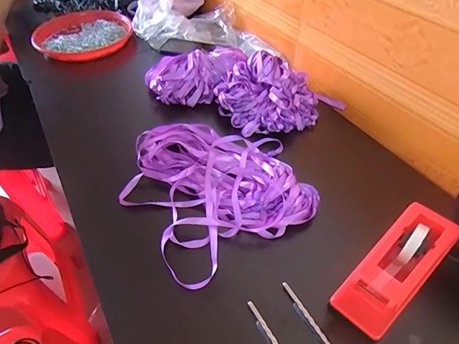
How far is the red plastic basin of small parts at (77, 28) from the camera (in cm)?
87.0
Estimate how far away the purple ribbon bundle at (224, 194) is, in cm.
51.9
